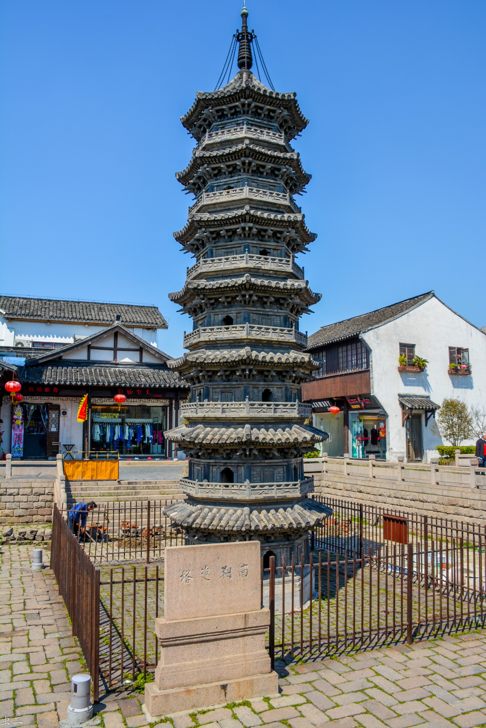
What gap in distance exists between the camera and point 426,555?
1196 cm

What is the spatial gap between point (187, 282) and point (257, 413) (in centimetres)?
429

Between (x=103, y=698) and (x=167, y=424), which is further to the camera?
(x=167, y=424)

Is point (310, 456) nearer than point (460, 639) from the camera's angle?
No

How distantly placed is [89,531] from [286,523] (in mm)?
9992

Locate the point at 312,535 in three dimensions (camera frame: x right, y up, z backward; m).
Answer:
(2.48, -6.15, -18.00)

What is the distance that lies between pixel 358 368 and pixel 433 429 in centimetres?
628

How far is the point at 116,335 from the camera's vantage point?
34.3m

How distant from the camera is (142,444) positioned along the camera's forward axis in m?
34.8

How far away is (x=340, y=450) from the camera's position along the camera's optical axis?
1576 inches

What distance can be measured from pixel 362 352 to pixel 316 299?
18.5 m

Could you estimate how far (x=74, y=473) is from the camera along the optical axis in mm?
24609

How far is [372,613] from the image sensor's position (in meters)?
12.2

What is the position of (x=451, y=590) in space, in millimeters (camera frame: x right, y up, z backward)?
(5715, -6207, -13805)

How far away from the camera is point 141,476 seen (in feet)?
88.1

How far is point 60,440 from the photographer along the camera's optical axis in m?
32.2

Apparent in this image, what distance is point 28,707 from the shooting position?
26.2 feet

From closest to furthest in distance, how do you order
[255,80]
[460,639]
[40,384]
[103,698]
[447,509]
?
1. [103,698]
2. [460,639]
3. [255,80]
4. [447,509]
5. [40,384]

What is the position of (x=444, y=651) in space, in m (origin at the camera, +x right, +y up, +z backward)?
(4.11, -5.85, -10.25)

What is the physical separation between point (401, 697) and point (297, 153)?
13.9 meters

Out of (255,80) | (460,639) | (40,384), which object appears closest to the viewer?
(460,639)

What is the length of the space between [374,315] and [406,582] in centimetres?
2681

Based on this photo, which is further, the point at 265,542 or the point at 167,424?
the point at 167,424
